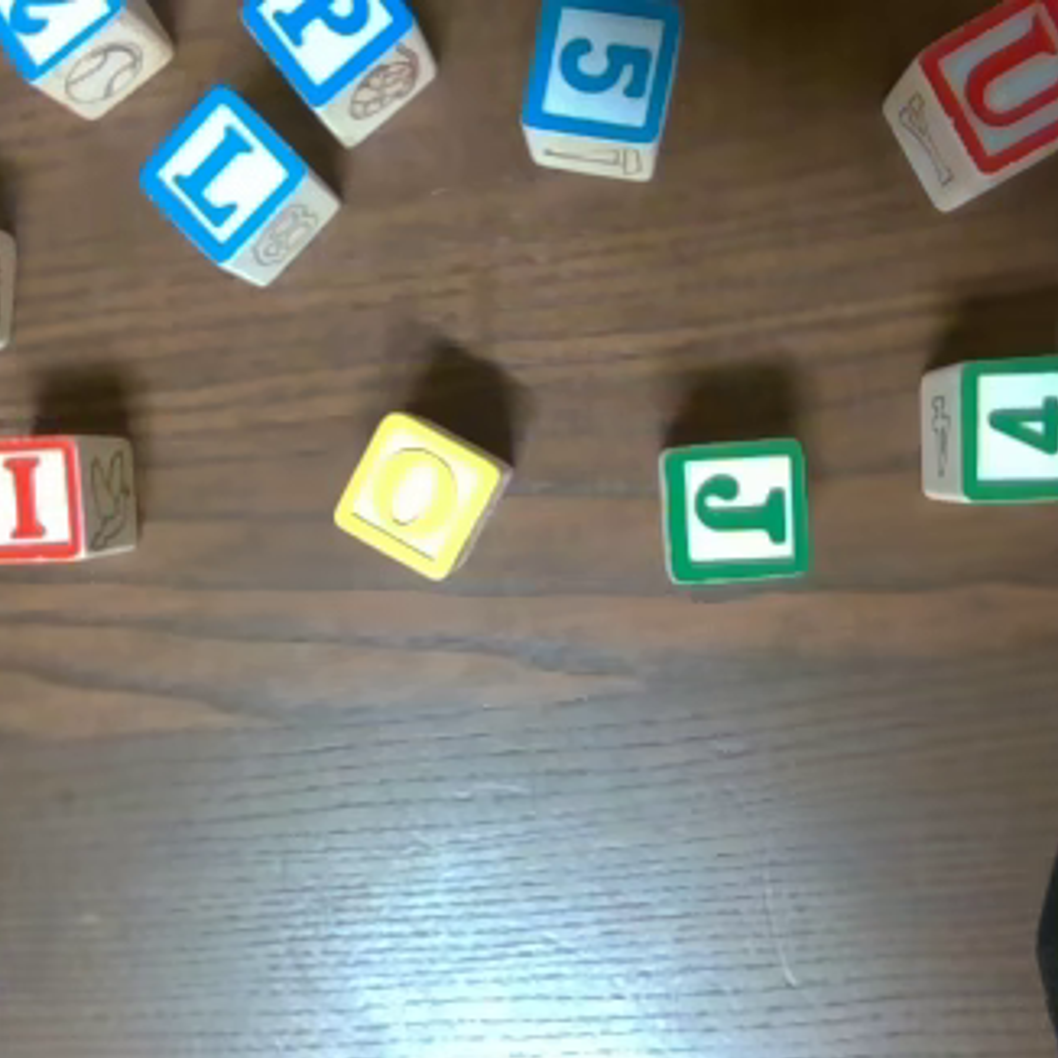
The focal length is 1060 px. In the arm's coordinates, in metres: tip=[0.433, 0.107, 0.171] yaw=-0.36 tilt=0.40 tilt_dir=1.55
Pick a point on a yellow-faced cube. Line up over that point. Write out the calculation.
Yellow-faced cube: pixel (430, 481)
Spot straight below the gripper: (571, 679)
Gap right in the image: about -0.030 m
Gap up in the image: about 0.049 m
Image right, in the arm's axes = (cos(yaw), sin(yaw)) = (cos(-0.36), sin(-0.36)) = (0.936, -0.352)
Image up, in the arm's axes = (-sin(yaw), cos(yaw)) = (0.352, 0.936)
Move = gap right * image right + gap up * image up = -0.030 * (0.936, -0.352) + 0.049 * (0.352, 0.936) = (-0.011, 0.056) m
Goal = tip + move = (0.433, 0.107) + (-0.011, 0.056) = (0.422, 0.163) m
Length of the move = sqrt((-0.011)^2 + 0.056^2) = 0.057 m
Lined up before the move (within 0.02 m)? 0.057 >= 0.02, so no
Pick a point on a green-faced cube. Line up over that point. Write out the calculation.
Green-faced cube: pixel (1014, 410)
Spot straight below the gripper: (571, 679)
Gap right in the image: about 0.094 m
Gap up in the image: about 0.065 m
Image right, in the arm's axes = (cos(yaw), sin(yaw)) = (cos(-0.36), sin(-0.36)) = (0.936, -0.352)
Image up, in the arm's axes = (-sin(yaw), cos(yaw)) = (0.352, 0.936)
Move = gap right * image right + gap up * image up = 0.094 * (0.936, -0.352) + 0.065 * (0.352, 0.936) = (0.111, 0.028) m
Goal = tip + move = (0.433, 0.107) + (0.111, 0.028) = (0.544, 0.135) m
Length of the move = sqrt(0.111^2 + 0.028^2) = 0.114 m
Lined up before the move (within 0.02 m)? 0.114 >= 0.02, so no
